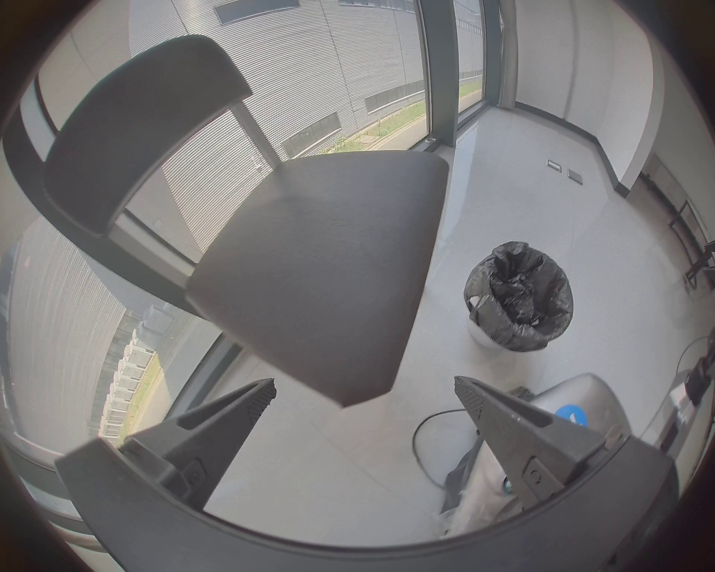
The surface at x=448, y=365 has a depth from the camera of 51 centimetres.
The actual distance between the surface at x=243, y=259 and the surface at x=320, y=324 is close to 16 centimetres.
Measured from the camera, the surface at x=243, y=259 is 25 centimetres away.
The surface at x=320, y=324 has a depth from the camera of 19 centimetres.
The camera sees the surface at x=530, y=323 at a depth of 33 centimetres.
Behind the surface at x=316, y=342, at a greater camera distance, sits the surface at x=528, y=340, by 11 centimetres.
The estimated depth of the surface at x=448, y=292 from the camera is 61 centimetres.
